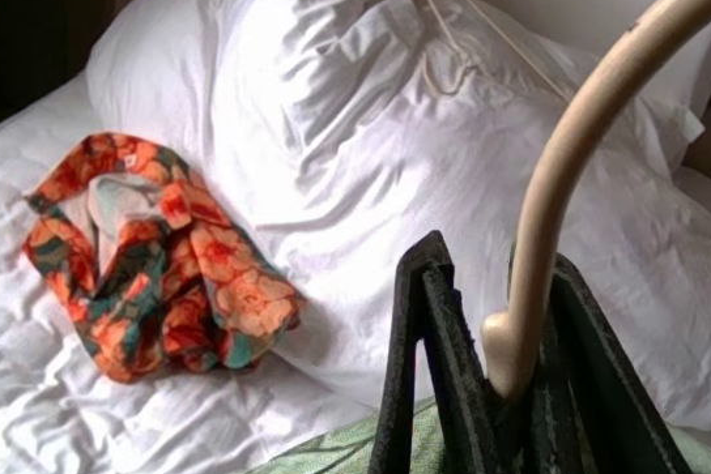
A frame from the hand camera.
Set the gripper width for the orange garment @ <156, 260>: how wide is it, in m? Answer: About 0.235 metres
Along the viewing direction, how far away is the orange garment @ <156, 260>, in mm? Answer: About 991 millimetres
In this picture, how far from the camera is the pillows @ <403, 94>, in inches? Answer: About 41.1 inches
